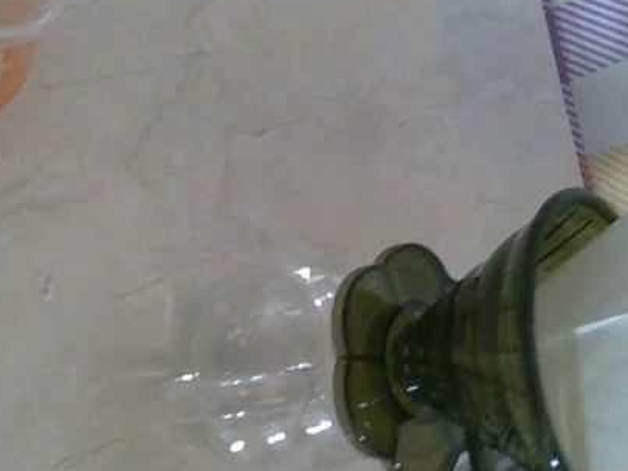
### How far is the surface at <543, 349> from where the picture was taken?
18.0 centimeters

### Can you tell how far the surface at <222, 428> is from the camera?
29.4 centimeters

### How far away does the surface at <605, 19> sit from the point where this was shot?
72.1 centimeters

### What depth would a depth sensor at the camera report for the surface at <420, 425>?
23.9 centimeters

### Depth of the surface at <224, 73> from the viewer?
34.4 centimeters

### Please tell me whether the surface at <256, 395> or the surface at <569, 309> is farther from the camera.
The surface at <256, 395>

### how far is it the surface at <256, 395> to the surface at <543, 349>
17.1 centimeters

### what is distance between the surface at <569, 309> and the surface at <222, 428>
17.9 centimeters

